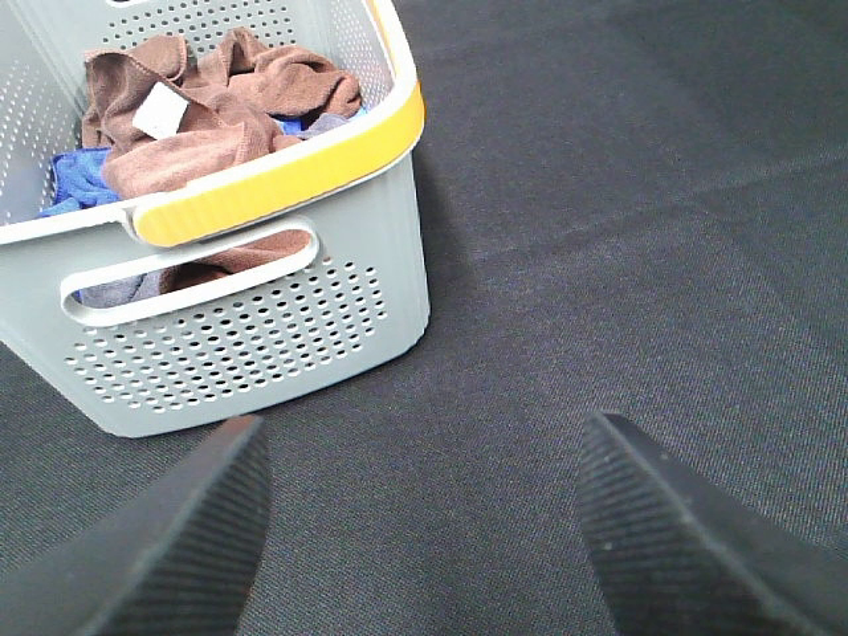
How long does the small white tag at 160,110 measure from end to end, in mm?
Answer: 35 millimeters
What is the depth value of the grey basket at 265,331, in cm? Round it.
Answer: 36 centimeters
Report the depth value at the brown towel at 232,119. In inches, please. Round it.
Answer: 19 inches
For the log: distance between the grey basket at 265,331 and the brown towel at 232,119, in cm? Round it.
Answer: 20 centimeters
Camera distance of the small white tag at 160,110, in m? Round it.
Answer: 0.44 meters
